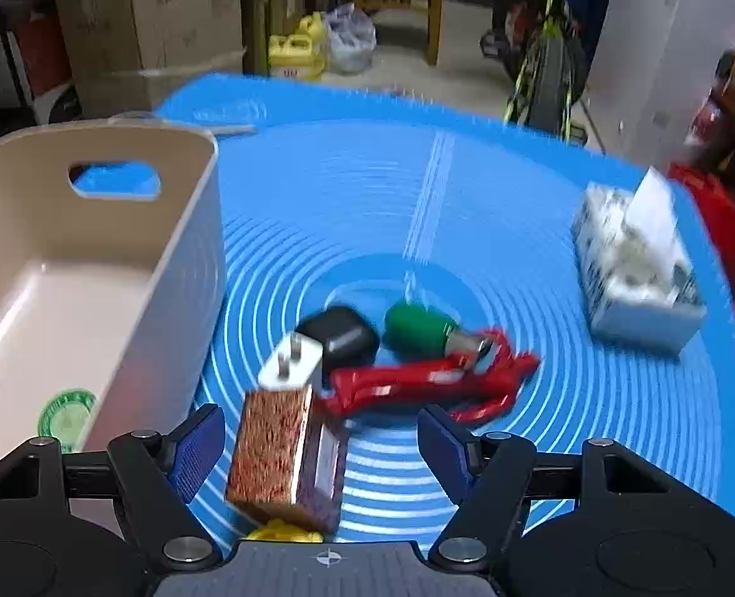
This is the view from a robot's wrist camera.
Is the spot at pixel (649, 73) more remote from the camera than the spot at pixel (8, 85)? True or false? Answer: true
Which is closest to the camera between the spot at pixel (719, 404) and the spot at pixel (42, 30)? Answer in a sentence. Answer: Between the spot at pixel (719, 404) and the spot at pixel (42, 30), the one that comes first in depth is the spot at pixel (719, 404).
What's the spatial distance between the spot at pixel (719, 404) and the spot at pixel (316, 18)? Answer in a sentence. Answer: Between the spot at pixel (719, 404) and the spot at pixel (316, 18), the distance is 171.7 cm.
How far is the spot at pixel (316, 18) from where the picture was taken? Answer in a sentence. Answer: The camera sees the spot at pixel (316, 18) at a depth of 150.5 cm.
